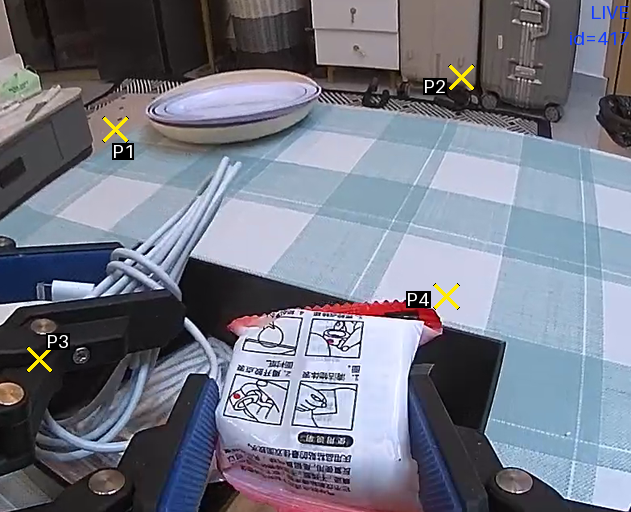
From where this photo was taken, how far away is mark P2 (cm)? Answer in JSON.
{"value_cm": 171.0}
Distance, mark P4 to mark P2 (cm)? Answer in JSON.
{"value_cm": 163.4}
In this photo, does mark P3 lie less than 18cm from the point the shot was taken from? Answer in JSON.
{"value": true}
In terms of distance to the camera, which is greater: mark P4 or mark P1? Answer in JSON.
{"value": "mark P1"}
